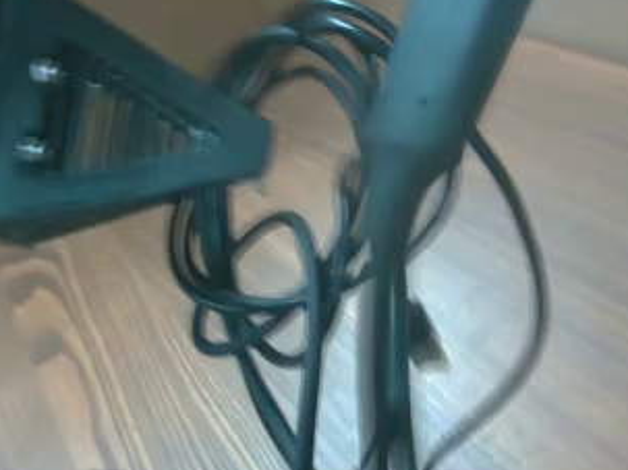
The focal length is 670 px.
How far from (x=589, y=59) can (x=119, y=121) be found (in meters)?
0.649

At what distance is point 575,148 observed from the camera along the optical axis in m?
0.634

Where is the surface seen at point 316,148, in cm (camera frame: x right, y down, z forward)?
(0.1, -10.0, 78.6)

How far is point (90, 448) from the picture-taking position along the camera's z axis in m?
0.602

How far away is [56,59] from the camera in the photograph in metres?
0.169

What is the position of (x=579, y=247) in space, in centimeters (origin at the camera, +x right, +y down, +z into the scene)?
(21.6, 1.1, 55.7)

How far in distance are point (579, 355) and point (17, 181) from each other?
43.6 cm

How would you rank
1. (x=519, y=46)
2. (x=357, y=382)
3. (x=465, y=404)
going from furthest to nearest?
1. (x=519, y=46)
2. (x=357, y=382)
3. (x=465, y=404)

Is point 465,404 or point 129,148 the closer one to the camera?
point 129,148

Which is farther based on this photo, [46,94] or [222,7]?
[222,7]

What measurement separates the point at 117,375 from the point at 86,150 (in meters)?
0.524

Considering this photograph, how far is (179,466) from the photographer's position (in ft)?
1.810

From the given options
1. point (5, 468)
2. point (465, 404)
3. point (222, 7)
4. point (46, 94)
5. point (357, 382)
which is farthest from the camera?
point (222, 7)

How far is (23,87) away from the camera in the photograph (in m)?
0.165

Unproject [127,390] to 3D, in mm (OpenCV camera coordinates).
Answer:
(-179, 150, 633)

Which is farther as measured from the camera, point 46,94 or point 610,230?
point 610,230

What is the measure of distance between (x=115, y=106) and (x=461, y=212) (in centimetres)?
49.3

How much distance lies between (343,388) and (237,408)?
0.315ft

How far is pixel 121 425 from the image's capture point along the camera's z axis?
60.6 centimetres

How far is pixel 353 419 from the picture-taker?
0.523 metres

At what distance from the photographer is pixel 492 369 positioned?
0.511 meters

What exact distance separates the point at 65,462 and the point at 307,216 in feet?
1.103

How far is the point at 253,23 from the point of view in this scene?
1039 mm
